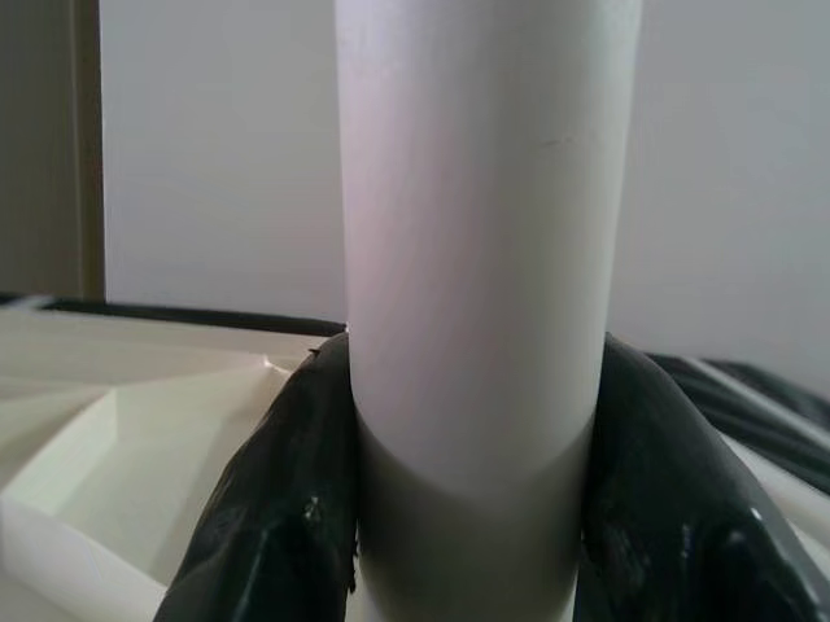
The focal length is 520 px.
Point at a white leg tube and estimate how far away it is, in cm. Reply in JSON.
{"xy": [485, 106], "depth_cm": 5.4}
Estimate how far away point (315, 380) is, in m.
0.070
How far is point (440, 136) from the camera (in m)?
0.056
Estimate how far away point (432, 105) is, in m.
0.055
